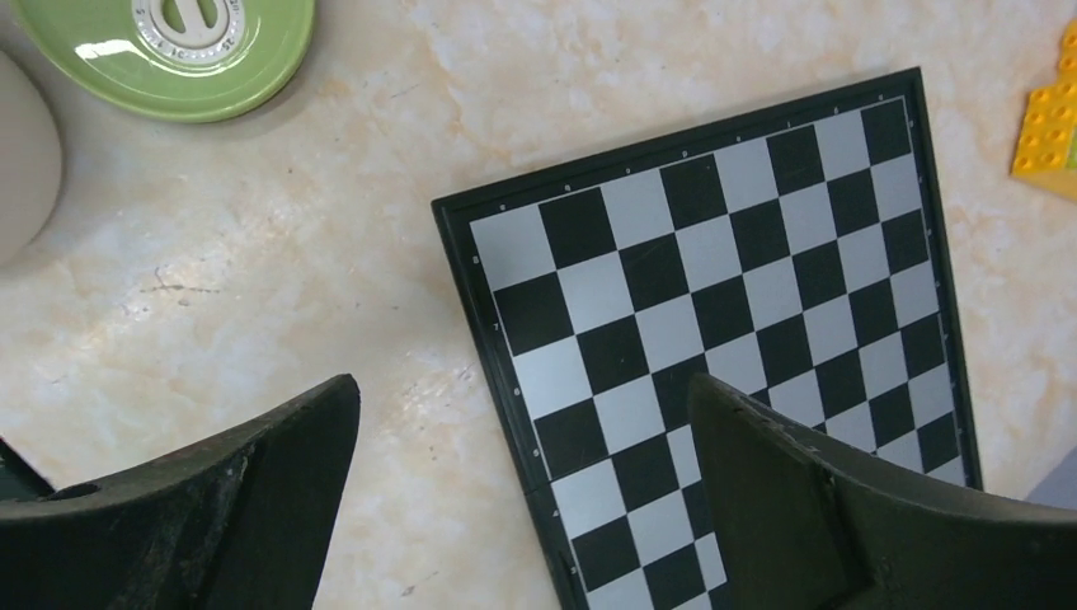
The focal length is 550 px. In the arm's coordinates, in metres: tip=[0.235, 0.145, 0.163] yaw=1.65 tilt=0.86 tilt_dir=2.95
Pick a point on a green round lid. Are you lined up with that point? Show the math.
Green round lid: at (184, 60)
Spot straight below the gripper: (443, 332)
Offset right in the image: about -0.115 m
Offset up in the image: about 0.123 m
Image right, in the arm's axes = (cos(yaw), sin(yaw)) = (cos(1.65), sin(1.65)) = (-0.079, 0.997)
Image up, in the arm's axes = (-sin(yaw), cos(yaw)) = (-0.997, -0.079)
Move = offset right * image right + offset up * image up = -0.115 * (-0.079, 0.997) + 0.123 * (-0.997, -0.079) = (-0.114, -0.124) m
New position = tip + move = (0.235, 0.145) + (-0.114, -0.124) = (0.121, 0.021) m
Distance to move = sqrt((-0.114)^2 + (-0.124)^2) = 0.168 m
Lined up (within 0.02 m)? 0.168 >= 0.02, so no
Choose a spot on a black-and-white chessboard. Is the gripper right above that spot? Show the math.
Black-and-white chessboard: at (723, 250)
Spot straight below the gripper: (443, 332)
Offset right in the image: about 0.154 m
Offset up in the image: about 0.046 m
Image right, in the arm's axes = (cos(yaw), sin(yaw)) = (cos(1.65), sin(1.65)) = (-0.079, 0.997)
Image up, in the arm's axes = (-sin(yaw), cos(yaw)) = (-0.997, -0.079)
Move = offset right * image right + offset up * image up = 0.154 * (-0.079, 0.997) + 0.046 * (-0.997, -0.079) = (-0.058, 0.150) m
New position = tip + move = (0.235, 0.145) + (-0.058, 0.150) = (0.177, 0.295) m
Distance to move = sqrt((-0.058)^2 + 0.150^2) = 0.161 m
Lined up (within 0.02 m)? 0.161 >= 0.02, so no
